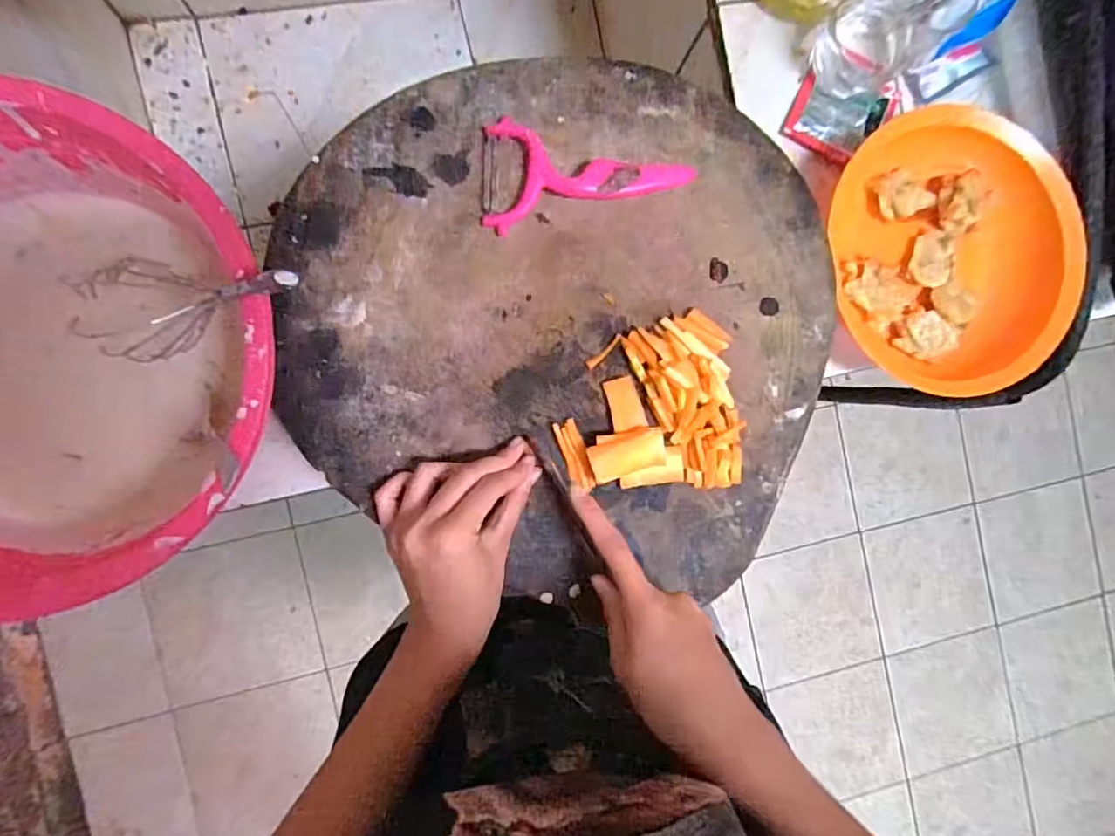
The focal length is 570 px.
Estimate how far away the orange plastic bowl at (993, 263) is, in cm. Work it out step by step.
Opposite edges: (957, 103), (957, 398)
Actual size ≈ 22.8 cm
Size in pixels = 398 - 103 = 295 px
Distance = focal length * actual size / size in pixels = 570 * 22.8 / 295 = 44.1 cm
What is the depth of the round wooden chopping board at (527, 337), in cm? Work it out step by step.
Opposite edges: (273, 320), (833, 320)
Actual size ≈ 36.0 cm
Size in pixels = 833 - 273 = 560 px
Distance = focal length * actual size / size in pixels = 570 * 36.0 / 560 = 36.6 cm
